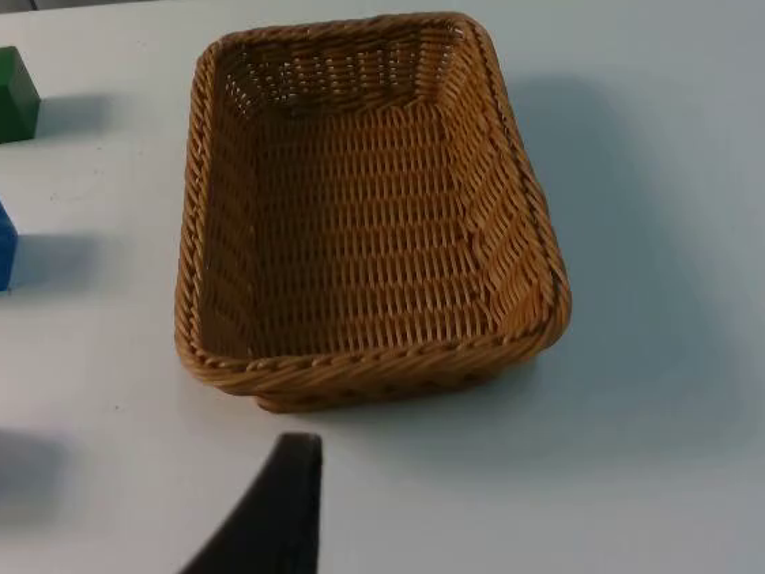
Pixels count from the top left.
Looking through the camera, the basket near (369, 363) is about 15.6 in away.
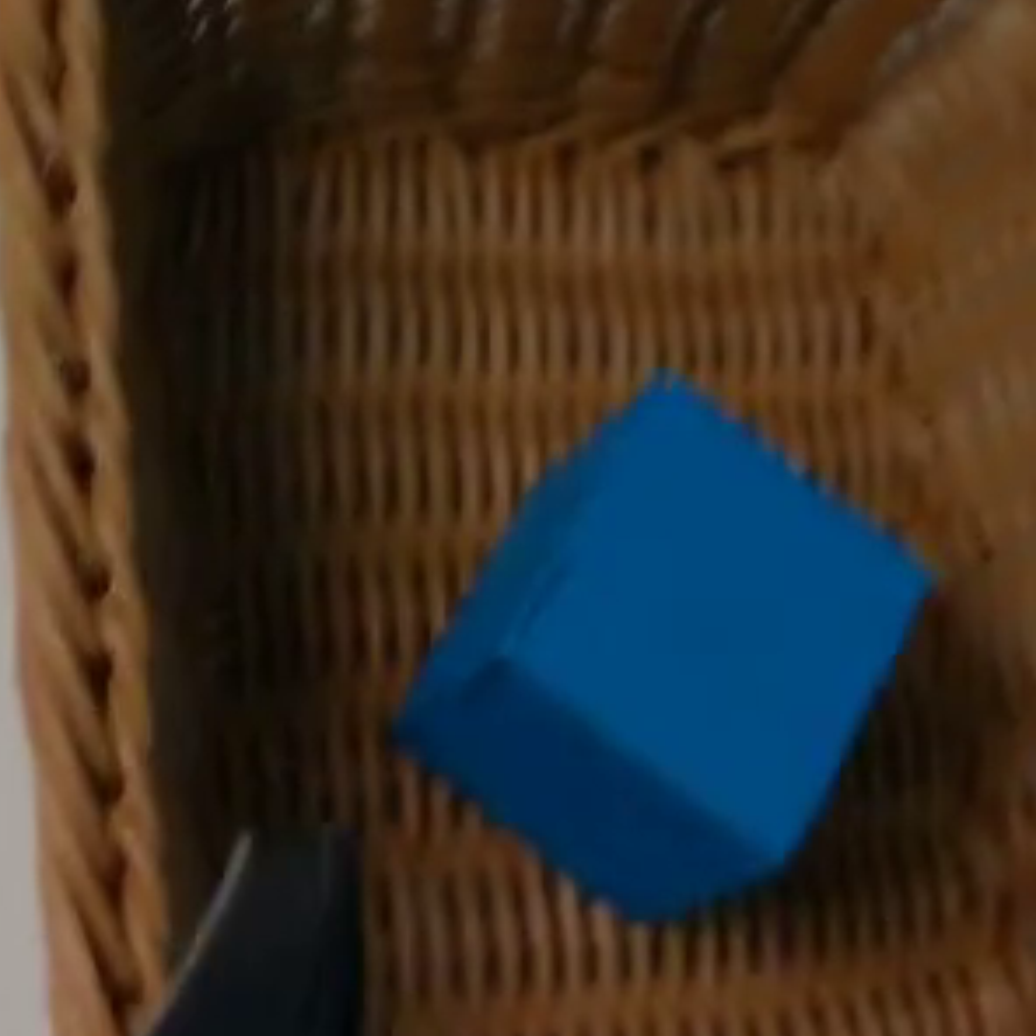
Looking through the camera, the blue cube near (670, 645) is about 11.8 in away.
